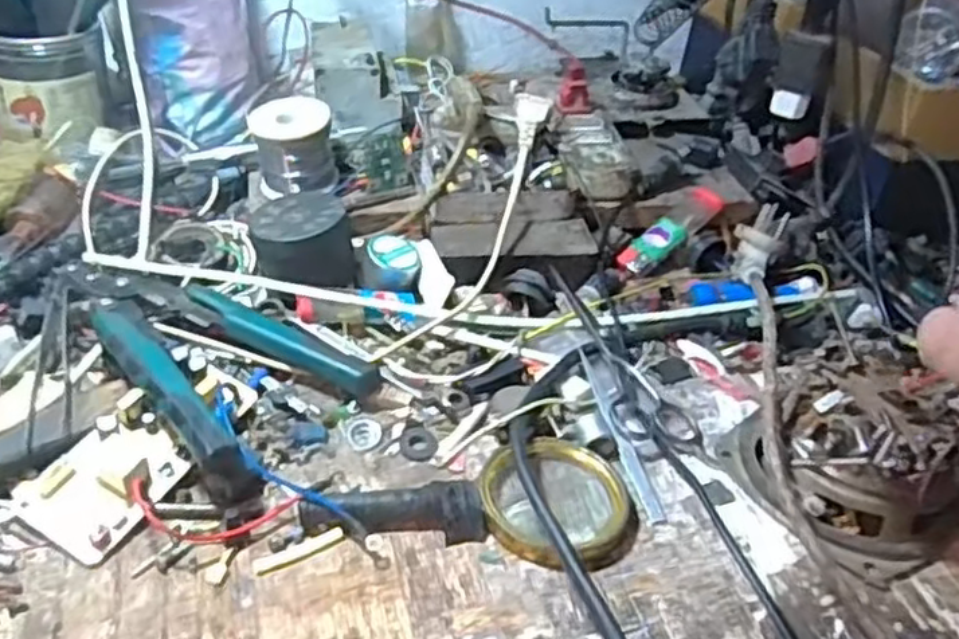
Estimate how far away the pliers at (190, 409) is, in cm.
45.7
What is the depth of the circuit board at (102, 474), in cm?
39.3
